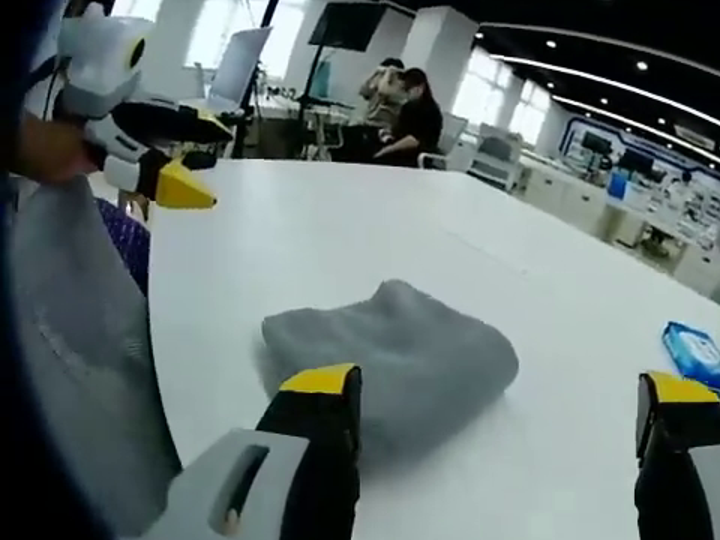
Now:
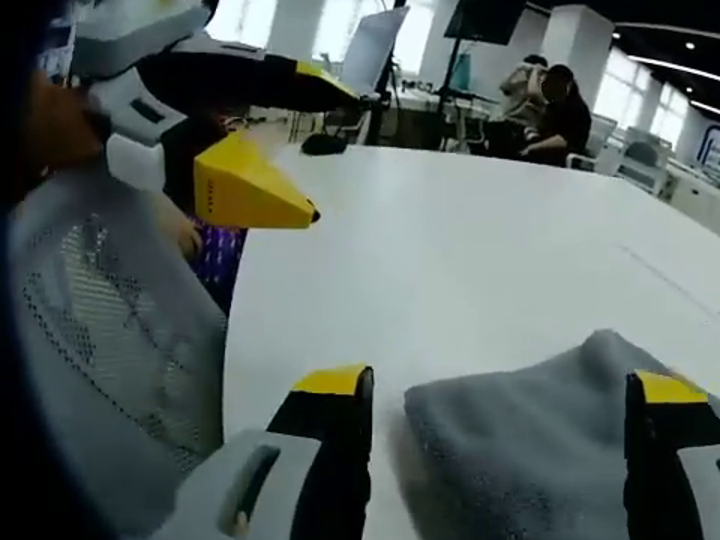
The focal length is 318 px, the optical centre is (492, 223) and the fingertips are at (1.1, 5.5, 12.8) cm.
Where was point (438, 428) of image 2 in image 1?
[280, 339]
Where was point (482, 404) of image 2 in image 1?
[307, 325]
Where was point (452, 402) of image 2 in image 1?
[289, 326]
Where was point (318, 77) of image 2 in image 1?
[210, 120]
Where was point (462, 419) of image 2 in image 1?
[295, 334]
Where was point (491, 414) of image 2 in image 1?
[312, 331]
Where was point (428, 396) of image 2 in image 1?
[275, 323]
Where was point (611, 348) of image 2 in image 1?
[396, 291]
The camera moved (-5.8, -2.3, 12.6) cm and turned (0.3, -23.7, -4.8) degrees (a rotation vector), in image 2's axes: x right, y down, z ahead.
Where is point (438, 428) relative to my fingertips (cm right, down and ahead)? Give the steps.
Same point in image 1: (280, 339)
Lens distortion: large, but it mostly cancels out here
Corrected for the turn = (280, 339) rotated by (-0.3, 23.7, 4.8) degrees = (429, 312)
Disparity in y = 312 − 428 = -116 px
Pixels from centre = 312 − 223 = 89 px
Depth = (focal length × move down − pixels from centre × move ahead) / disparity = (318 × (-2.3) − 89 × 12.6) / (-116) = (-731.4 − 1121.4) / (-116) = -1852.8 / (-116) = 16.0 cm
Right of the camera ≈ -3.2 cm
Down from the camera ≈ 12.3 cm
From the fingertips = (right, down, depth) − fingertips = (-3.2, 12.3, 16.0) − (1.1, 5.5, 12.8) = (-4.3, 6.8, 3.2) cm
Between the fingers? no
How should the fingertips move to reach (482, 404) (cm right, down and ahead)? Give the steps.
Same point in image 1: (307, 325)
Lens distortion: large, but it mostly cancels out here
Corrected for the turn = (307, 325) rotated by (-0.3, 23.7, 4.8) degrees = (449, 304)
Disparity in y = 304 − 404 = -100 px
Pixels from centre = 304 − 223 = 81 px
Depth = (focal length × move down − pixels from centre × move ahead) / disparity = (318 × (-2.3) − 81 × 12.6) / (-100) = (-731.4 − 1020.6) / (-100) = -1752 / (-100) = 17.5 cm
Right of the camera ≈ -0.6 cm
Down from the camera ≈ 11.3 cm
From the fingertips = (right, down, depth) − fingertips = (-0.6, 11.3, 17.5) − (1.1, 5.5, 12.8) = (-1.7, 5.8, 4.7) cm
Between the fingers? no
